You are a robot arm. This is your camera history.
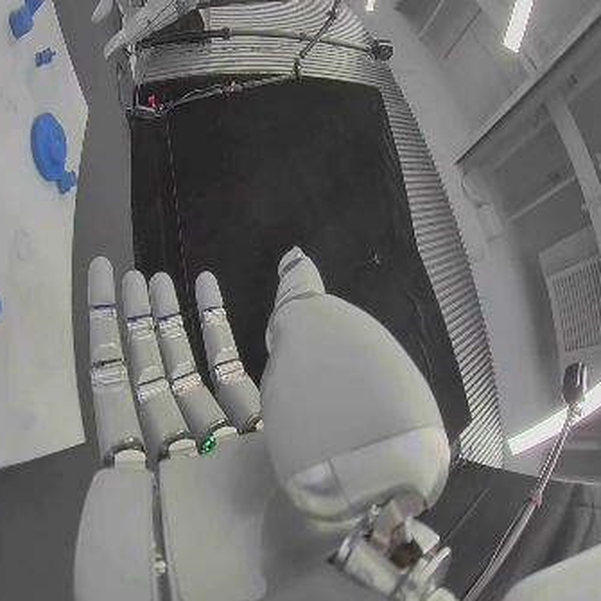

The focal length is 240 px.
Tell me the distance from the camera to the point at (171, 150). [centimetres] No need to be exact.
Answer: 89
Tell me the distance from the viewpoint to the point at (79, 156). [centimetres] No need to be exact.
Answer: 24
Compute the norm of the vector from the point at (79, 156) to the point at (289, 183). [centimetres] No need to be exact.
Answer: 91
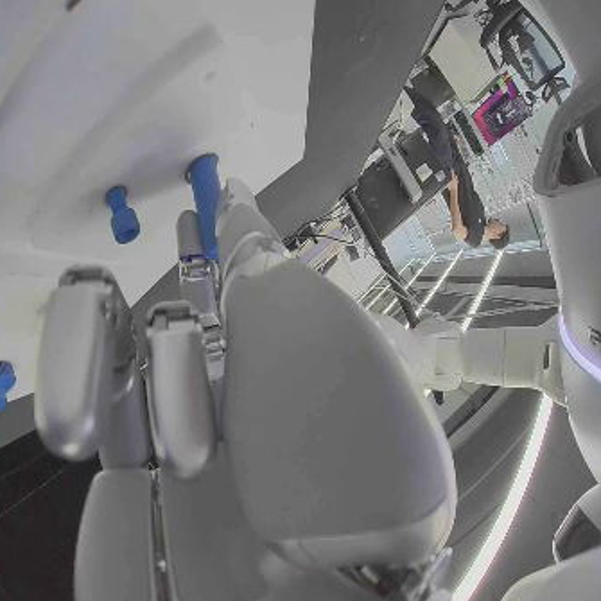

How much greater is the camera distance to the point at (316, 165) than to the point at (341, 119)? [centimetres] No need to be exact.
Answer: 7
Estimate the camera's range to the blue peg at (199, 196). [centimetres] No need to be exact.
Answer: 12
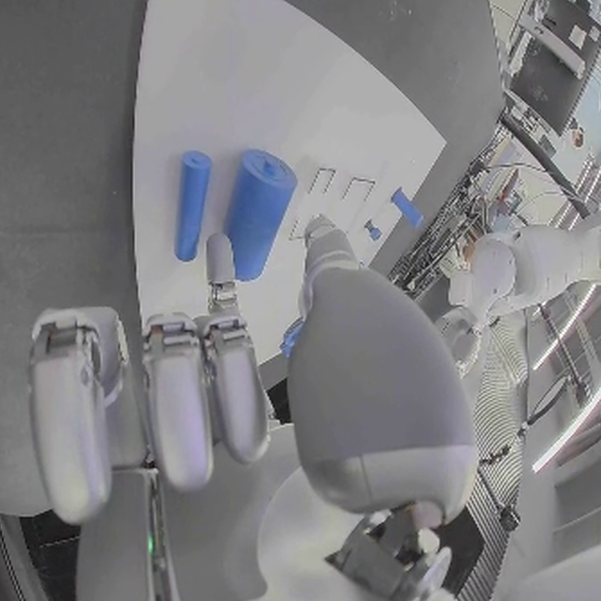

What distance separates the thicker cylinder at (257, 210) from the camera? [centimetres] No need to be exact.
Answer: 12
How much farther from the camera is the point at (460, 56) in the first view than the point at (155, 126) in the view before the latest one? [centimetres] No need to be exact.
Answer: 163
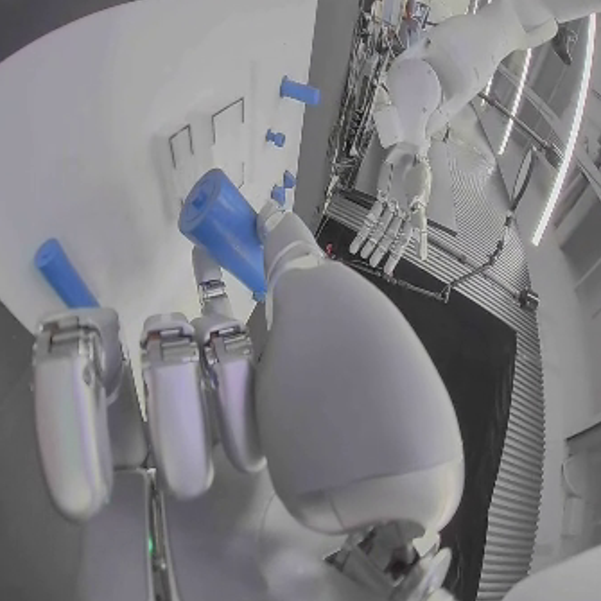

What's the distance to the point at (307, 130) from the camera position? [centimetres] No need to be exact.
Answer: 41
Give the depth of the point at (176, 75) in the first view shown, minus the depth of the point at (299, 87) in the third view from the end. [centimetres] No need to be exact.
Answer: 71
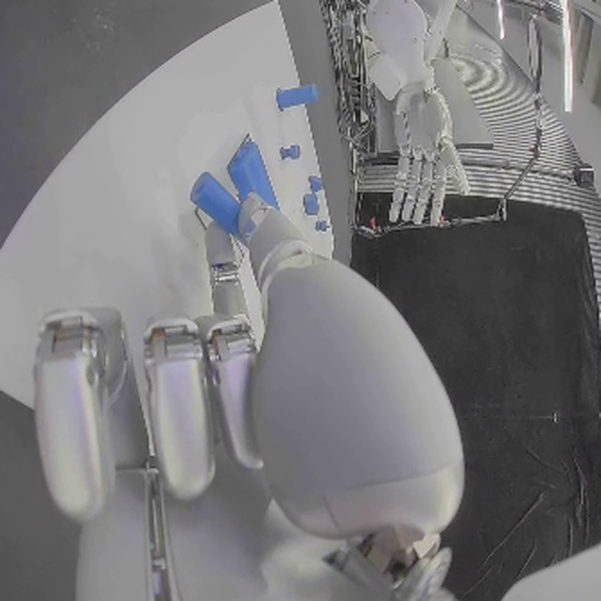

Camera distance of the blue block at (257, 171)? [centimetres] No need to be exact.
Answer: 16
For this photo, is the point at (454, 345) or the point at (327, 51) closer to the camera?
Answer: point at (327, 51)
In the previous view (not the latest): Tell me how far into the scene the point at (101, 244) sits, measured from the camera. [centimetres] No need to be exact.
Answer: 11
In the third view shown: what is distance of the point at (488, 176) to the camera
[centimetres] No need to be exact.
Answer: 69
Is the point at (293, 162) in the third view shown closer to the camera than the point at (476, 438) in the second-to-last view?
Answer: yes
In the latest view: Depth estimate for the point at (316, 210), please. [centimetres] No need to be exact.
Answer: 33
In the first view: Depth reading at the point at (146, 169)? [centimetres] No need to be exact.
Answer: 86
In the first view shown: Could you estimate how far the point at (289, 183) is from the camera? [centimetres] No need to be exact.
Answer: 106
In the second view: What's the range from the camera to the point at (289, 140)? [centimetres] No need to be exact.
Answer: 19
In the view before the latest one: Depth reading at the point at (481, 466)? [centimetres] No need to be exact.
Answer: 99
